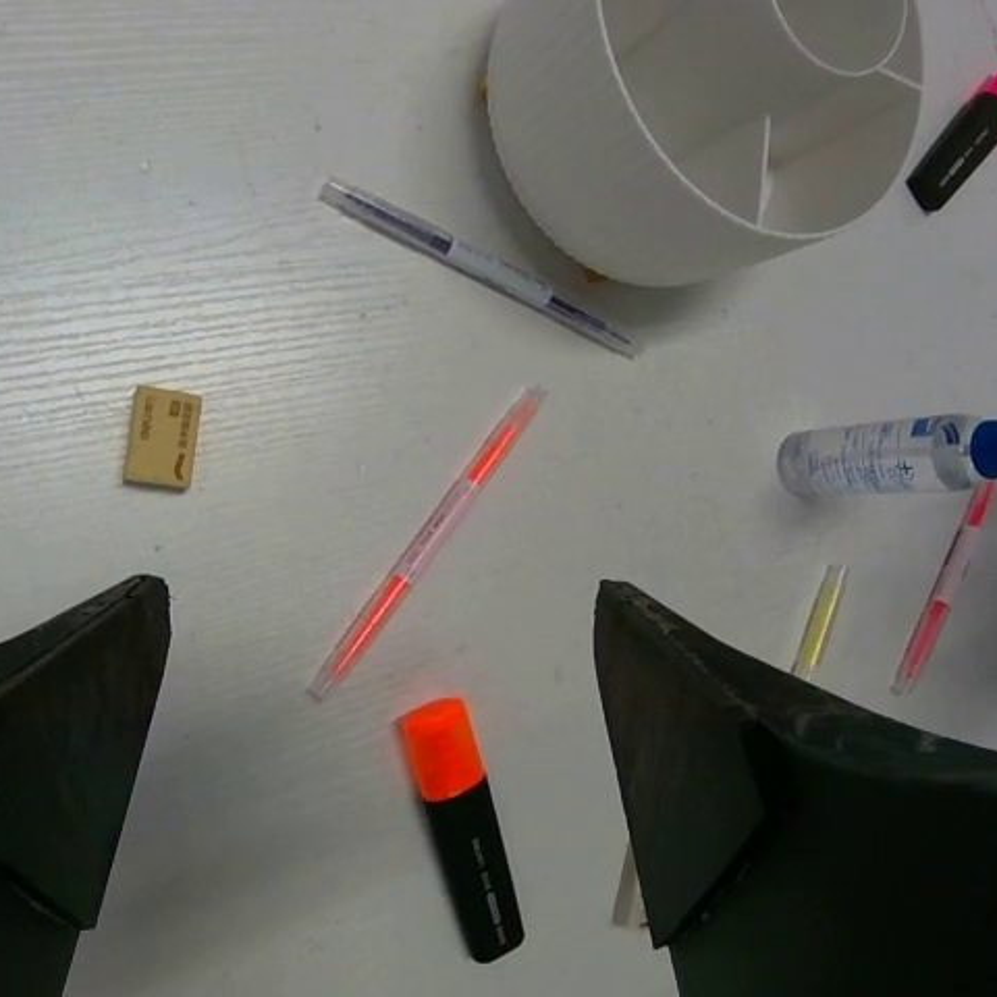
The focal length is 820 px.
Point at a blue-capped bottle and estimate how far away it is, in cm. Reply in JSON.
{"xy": [935, 451], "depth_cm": 32.7}
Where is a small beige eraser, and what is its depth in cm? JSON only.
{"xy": [165, 416], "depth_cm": 27.6}
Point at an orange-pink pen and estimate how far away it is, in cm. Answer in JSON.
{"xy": [433, 534], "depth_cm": 32.3}
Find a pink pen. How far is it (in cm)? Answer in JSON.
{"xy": [931, 622], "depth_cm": 43.0}
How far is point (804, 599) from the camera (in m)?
0.399
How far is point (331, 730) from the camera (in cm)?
30.9
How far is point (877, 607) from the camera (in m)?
0.418
